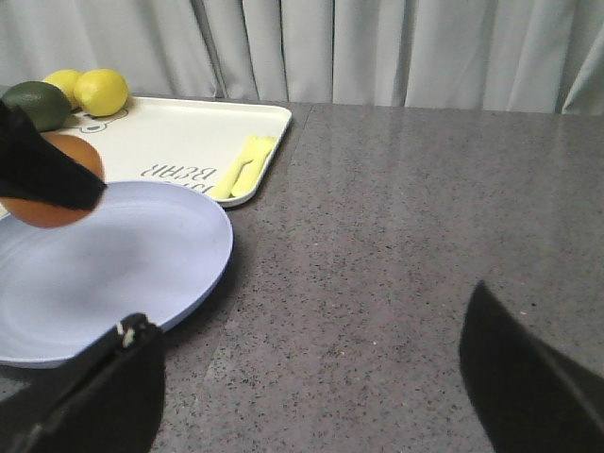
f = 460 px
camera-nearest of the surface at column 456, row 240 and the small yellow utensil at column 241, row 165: the surface at column 456, row 240
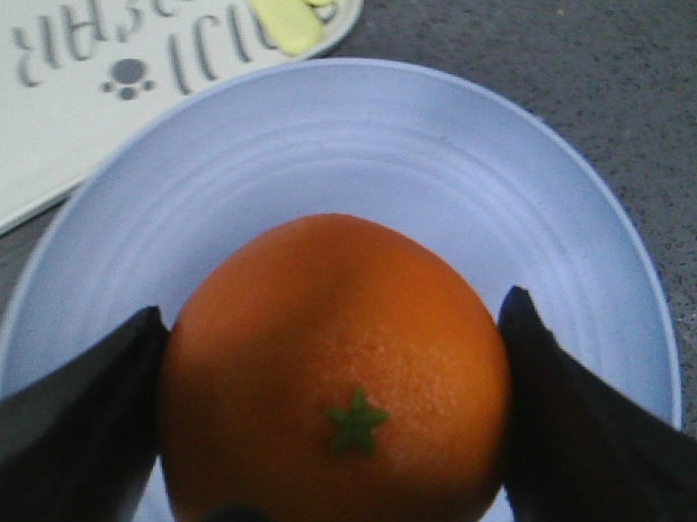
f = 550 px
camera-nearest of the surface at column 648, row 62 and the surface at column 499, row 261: the surface at column 499, row 261
